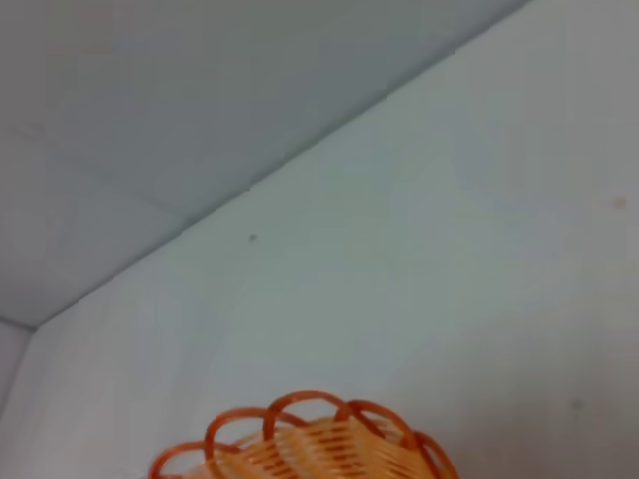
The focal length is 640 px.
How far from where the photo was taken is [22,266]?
0.743 metres

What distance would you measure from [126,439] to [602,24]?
469 mm

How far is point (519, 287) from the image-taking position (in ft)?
0.928

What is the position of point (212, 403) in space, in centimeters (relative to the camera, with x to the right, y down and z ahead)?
(-7.7, 11.7, 46.4)

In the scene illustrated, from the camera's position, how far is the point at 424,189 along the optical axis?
368mm

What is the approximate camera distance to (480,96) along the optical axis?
0.369 m

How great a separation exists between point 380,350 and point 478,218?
85 mm

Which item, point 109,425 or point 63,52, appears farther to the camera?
point 109,425

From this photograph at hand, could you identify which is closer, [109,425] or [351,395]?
[351,395]

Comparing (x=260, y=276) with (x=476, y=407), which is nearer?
(x=476, y=407)

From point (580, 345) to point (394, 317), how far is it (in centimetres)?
11.2

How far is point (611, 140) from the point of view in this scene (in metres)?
0.285

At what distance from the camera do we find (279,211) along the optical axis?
1.658 feet

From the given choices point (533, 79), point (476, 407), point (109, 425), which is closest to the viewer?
point (476, 407)

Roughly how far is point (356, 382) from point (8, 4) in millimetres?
316

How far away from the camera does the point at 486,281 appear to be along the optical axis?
0.980 feet

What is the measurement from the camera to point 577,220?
27.5 cm

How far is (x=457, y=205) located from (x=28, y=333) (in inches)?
30.30

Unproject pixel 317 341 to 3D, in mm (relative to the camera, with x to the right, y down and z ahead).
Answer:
(-1, 62, 393)

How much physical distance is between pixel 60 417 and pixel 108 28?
45.6 centimetres

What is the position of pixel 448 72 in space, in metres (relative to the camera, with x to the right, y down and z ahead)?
(0.080, -0.105, 0.406)

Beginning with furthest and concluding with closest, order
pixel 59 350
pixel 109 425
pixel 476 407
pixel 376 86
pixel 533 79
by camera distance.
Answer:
1. pixel 59 350
2. pixel 109 425
3. pixel 376 86
4. pixel 533 79
5. pixel 476 407

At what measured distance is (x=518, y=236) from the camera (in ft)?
0.970
